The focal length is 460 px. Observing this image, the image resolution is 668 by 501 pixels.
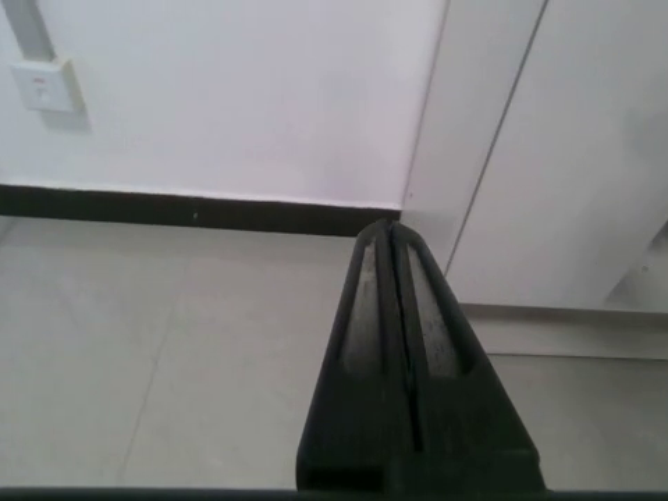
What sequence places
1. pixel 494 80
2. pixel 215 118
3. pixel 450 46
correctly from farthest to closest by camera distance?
1. pixel 215 118
2. pixel 450 46
3. pixel 494 80

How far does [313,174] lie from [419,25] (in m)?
0.25

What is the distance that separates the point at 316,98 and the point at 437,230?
0.24m

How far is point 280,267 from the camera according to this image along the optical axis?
0.71m

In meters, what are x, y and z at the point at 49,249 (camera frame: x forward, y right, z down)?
(0.695, -0.428, -0.001)

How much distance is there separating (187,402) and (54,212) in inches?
15.29

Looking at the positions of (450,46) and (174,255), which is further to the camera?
(174,255)

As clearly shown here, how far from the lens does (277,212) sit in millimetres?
727

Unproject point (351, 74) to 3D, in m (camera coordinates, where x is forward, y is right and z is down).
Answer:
(0.591, 0.022, -0.228)

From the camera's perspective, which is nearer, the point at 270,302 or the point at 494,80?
the point at 494,80

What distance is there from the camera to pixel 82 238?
2.341 ft

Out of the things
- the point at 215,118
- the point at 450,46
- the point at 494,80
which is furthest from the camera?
the point at 215,118

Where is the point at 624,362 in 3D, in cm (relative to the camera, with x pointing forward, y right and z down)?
(65.5, 43.2, 16.7)

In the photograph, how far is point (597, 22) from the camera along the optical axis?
12.75 inches

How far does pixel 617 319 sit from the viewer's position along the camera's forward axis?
0.67 m

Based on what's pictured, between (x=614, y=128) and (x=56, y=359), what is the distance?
2.196 feet

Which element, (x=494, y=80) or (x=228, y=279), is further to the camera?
(x=228, y=279)

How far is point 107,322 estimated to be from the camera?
62.1 cm

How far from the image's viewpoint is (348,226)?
0.75 m

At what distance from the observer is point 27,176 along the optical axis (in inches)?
26.81

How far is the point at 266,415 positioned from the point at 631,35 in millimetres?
521

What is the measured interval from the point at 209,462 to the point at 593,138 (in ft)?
1.68

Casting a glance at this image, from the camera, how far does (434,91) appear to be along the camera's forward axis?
561 millimetres
